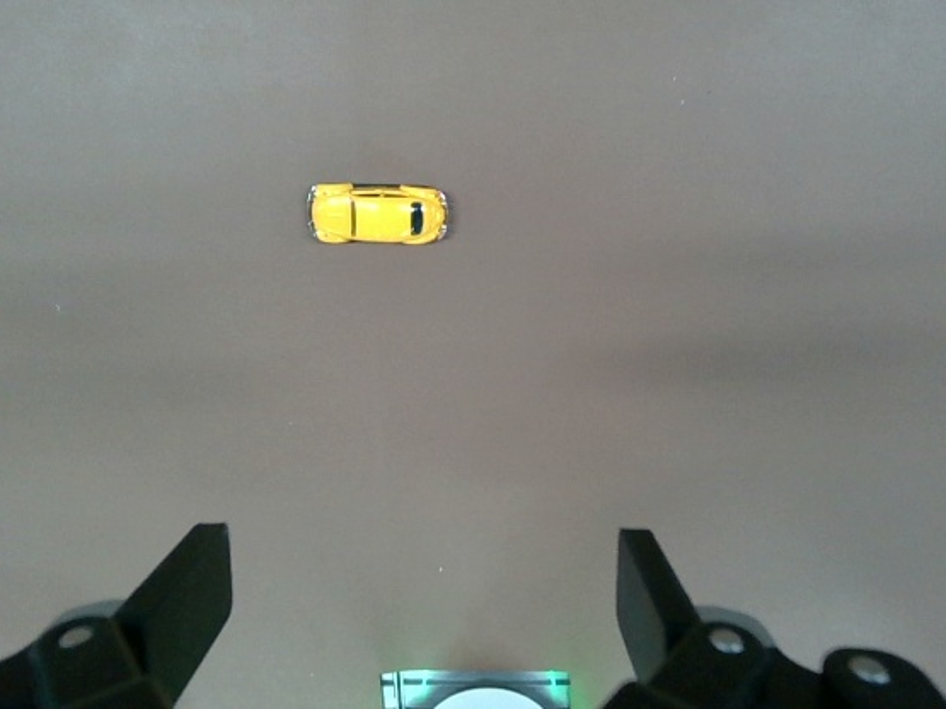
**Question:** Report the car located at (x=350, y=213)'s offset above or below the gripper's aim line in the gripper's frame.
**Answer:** up 8.8 centimeters

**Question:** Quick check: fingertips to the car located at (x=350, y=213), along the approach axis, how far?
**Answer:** roughly 36.6 centimeters

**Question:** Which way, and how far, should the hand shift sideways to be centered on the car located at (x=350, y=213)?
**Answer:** left 8.2 centimeters

